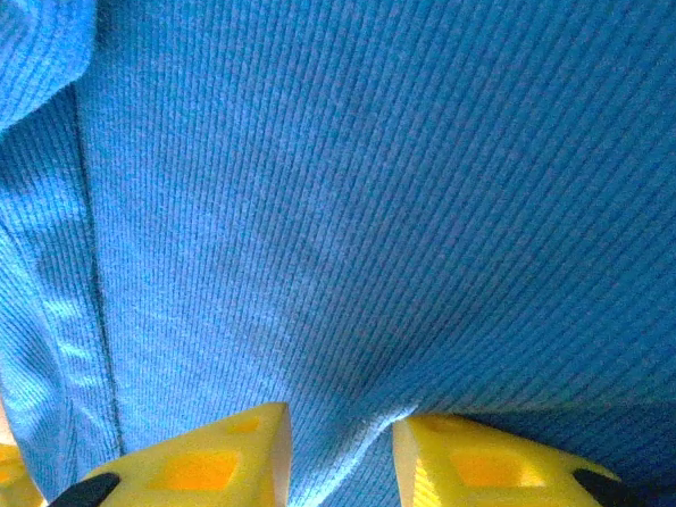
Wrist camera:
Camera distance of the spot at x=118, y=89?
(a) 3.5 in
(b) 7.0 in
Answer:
(a) 3.5 in
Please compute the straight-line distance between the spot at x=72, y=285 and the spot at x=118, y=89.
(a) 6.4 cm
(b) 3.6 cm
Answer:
(a) 6.4 cm
